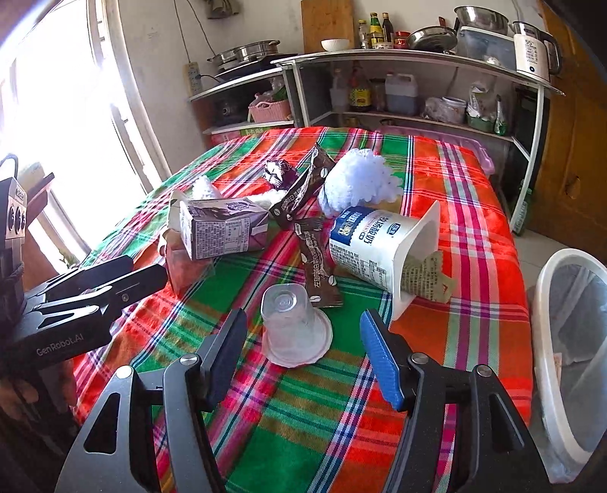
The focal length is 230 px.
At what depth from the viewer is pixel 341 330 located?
144 mm

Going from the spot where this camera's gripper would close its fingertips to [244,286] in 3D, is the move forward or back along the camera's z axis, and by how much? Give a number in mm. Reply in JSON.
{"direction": "forward", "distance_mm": 57}

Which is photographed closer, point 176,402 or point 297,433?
point 176,402

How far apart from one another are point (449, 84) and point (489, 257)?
121.8 centimetres

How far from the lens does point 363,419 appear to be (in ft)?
0.331

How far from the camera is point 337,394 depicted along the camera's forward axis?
4.51 inches

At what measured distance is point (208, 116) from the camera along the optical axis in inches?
46.91

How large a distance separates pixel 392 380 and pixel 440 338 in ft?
0.272

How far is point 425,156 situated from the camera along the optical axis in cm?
29.2

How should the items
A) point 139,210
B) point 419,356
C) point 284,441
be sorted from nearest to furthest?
point 419,356 → point 284,441 → point 139,210

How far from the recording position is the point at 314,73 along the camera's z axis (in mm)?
878

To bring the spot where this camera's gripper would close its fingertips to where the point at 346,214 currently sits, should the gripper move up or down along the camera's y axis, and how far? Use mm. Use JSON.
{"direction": "up", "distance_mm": 64}

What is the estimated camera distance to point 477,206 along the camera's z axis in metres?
0.201

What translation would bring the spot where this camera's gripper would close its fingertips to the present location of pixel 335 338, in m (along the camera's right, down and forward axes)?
(0.021, 0.016, 0.012)

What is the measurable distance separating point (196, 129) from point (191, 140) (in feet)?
0.249

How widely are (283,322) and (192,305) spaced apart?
0.105m

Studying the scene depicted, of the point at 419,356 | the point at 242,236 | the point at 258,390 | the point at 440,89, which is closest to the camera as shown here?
the point at 419,356

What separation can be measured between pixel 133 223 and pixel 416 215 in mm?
411

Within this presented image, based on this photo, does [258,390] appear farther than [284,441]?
Yes

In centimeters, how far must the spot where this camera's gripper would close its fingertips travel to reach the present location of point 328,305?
2.9

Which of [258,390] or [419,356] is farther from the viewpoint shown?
[258,390]

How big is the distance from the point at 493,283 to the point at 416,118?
1077 mm

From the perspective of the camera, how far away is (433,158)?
0.284m

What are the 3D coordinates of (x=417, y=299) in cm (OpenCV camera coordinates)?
(8.0, 3.1, 14.7)

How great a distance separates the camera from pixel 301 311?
116mm

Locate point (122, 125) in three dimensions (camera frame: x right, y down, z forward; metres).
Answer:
(-0.979, -0.711, 0.846)

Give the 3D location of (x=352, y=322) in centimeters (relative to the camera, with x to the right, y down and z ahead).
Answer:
(3.3, 4.4, 14.7)
